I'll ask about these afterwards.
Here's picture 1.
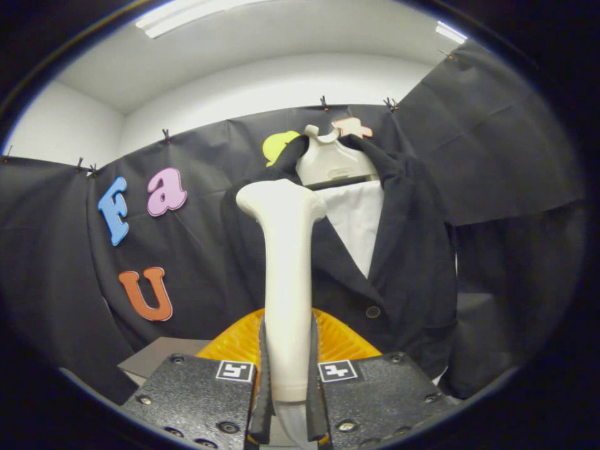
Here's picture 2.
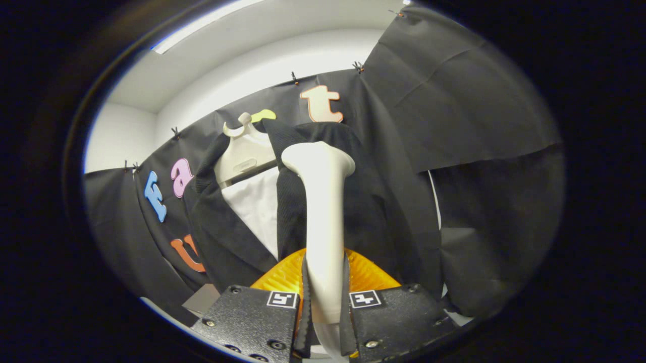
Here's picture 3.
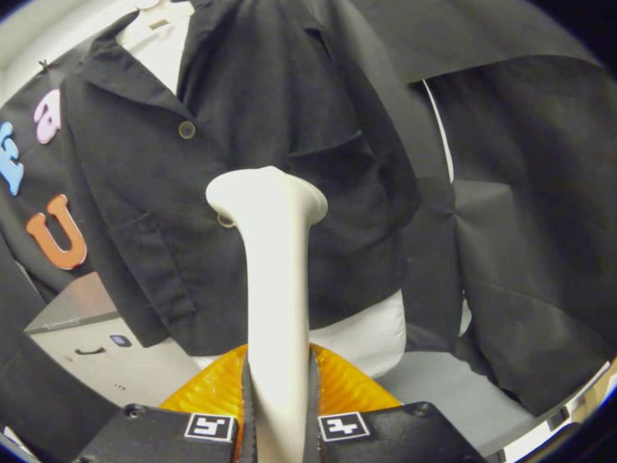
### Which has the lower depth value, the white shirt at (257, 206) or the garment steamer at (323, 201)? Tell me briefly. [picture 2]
The garment steamer sits closer.

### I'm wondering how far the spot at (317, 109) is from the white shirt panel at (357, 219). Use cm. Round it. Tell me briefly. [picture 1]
Around 88 centimetres, point to point.

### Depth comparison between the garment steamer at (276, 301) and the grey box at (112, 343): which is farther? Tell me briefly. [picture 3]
The grey box.

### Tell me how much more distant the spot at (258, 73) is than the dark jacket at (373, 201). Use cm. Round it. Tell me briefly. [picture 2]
46 centimetres.

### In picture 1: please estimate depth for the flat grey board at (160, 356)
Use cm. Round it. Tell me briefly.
The camera is 39 centimetres from the flat grey board at (160, 356).

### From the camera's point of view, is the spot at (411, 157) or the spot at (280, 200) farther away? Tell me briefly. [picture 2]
the spot at (411, 157)

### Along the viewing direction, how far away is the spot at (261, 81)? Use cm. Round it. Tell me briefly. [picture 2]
About 72 centimetres from the camera.

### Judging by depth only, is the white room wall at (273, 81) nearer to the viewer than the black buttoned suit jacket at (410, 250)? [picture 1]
no

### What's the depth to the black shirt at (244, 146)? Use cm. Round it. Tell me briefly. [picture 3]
Maybe 29 centimetres.

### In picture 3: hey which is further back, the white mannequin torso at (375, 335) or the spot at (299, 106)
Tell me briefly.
Probably the white mannequin torso at (375, 335).

